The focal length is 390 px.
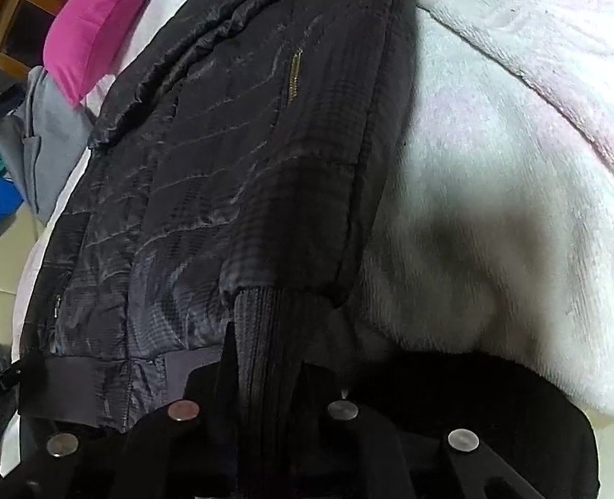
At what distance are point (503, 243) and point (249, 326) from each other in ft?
0.317

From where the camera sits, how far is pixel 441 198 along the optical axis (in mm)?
156

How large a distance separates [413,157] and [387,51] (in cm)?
5.4

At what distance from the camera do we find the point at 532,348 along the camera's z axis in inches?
4.73

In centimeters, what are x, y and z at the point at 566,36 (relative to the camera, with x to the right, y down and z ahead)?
(12.5, -9.4, 13.3)

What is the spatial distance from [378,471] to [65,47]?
2.633 ft

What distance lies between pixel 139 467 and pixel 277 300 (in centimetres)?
6.1

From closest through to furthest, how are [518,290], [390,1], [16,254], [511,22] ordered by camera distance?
[518,290] → [511,22] → [390,1] → [16,254]

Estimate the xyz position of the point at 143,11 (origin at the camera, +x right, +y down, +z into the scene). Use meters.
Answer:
(-0.306, -0.464, 0.613)

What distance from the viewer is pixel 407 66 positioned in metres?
0.174

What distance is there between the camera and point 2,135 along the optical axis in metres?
0.753

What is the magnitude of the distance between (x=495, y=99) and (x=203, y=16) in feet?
1.023

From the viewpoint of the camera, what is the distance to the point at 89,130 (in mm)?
739

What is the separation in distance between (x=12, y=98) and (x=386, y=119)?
1.209 m

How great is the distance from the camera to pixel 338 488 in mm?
71

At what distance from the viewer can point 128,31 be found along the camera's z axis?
25.10 inches

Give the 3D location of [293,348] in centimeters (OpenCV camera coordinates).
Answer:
(-0.3, 2.7, 10.5)

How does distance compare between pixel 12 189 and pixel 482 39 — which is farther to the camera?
pixel 12 189

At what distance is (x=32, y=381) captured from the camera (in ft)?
1.055

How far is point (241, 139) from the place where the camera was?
23.8 cm

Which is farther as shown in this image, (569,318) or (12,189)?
(12,189)

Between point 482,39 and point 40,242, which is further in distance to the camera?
point 40,242

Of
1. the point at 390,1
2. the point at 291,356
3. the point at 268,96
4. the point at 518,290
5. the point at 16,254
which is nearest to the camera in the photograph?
the point at 291,356
